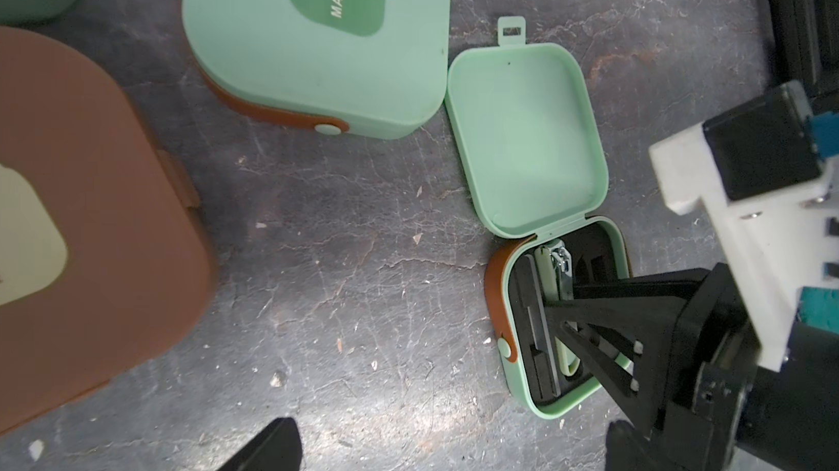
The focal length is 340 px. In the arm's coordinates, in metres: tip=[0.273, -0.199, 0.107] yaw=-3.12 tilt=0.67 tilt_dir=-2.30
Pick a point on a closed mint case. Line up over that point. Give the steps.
Closed mint case: at (314, 44)
Spot straight below the gripper: (363, 350)
Offset right in the image: about -0.026 m
Offset up in the image: about 0.129 m
Image right, in the arm's axes = (cos(yaw), sin(yaw)) = (cos(-3.12), sin(-3.12)) = (-1.000, -0.022)
Image up, in the arm's axes = (-sin(yaw), cos(yaw)) = (0.022, -1.000)
Move = offset right * image right + offset up * image up = -0.026 * (-1.000, -0.022) + 0.129 * (0.022, -1.000) = (0.029, -0.128) m
New position = tip + move = (0.273, -0.199) + (0.029, -0.128) = (0.302, -0.327) m
Distance to move = sqrt(0.029^2 + (-0.128)^2) = 0.131 m
Lined up before moving (within 0.02 m)? 0.131 >= 0.02, so no
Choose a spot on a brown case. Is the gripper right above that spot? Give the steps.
Brown case: at (59, 245)
Spot straight below the gripper: (363, 350)
Offset right in the image: about -0.102 m
Offset up in the image: about 0.051 m
Image right, in the arm's axes = (cos(yaw), sin(yaw)) = (cos(-3.12), sin(-3.12)) = (-1.000, -0.022)
Image up, in the arm's axes = (-sin(yaw), cos(yaw)) = (0.022, -1.000)
Move = offset right * image right + offset up * image up = -0.102 * (-1.000, -0.022) + 0.051 * (0.022, -1.000) = (0.103, -0.049) m
New position = tip + move = (0.273, -0.199) + (0.103, -0.049) = (0.376, -0.248) m
Distance to move = sqrt(0.103^2 + (-0.049)^2) = 0.114 m
Lined up (within 0.02 m)? 0.114 >= 0.02, so no
